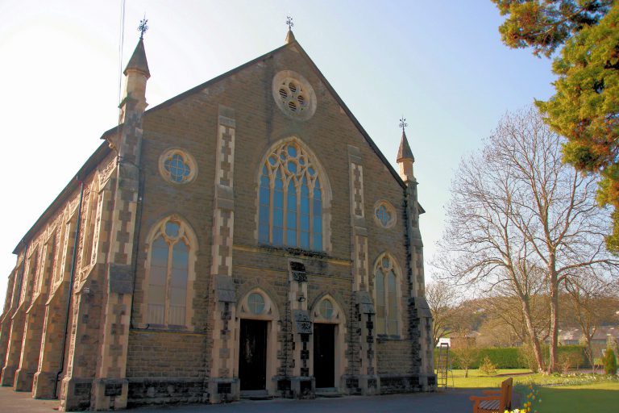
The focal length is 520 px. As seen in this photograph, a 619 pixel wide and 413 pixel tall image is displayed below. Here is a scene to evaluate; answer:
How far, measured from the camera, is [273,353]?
1803 cm

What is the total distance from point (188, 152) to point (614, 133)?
12834 mm

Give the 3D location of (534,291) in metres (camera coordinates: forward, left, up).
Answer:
(34.38, -14.96, -5.65)

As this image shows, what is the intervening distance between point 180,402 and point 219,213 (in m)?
6.13

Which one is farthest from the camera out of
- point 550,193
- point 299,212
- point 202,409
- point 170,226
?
point 550,193

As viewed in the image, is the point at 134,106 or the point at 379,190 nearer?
the point at 134,106

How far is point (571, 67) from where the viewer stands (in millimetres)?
12859

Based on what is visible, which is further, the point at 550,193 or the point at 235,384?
the point at 550,193

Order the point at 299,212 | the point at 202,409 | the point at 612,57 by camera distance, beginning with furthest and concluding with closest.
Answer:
the point at 299,212 > the point at 202,409 > the point at 612,57

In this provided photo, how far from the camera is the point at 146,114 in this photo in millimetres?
17500

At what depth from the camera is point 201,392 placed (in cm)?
1612

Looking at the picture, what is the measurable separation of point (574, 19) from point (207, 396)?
14901mm

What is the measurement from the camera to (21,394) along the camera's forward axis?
19438 mm

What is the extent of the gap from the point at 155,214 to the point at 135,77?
190 inches

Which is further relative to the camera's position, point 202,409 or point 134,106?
point 134,106

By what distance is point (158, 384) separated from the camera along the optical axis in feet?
50.8

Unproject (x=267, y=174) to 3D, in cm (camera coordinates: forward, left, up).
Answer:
(1994, 160, 123)

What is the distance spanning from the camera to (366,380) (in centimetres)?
1959

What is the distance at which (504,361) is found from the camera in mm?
44219

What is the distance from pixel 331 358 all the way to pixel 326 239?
4.62 meters

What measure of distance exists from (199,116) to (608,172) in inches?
513

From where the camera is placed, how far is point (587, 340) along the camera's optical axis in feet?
115

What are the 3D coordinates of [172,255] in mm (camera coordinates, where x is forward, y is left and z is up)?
(16938, 4497, -1596)
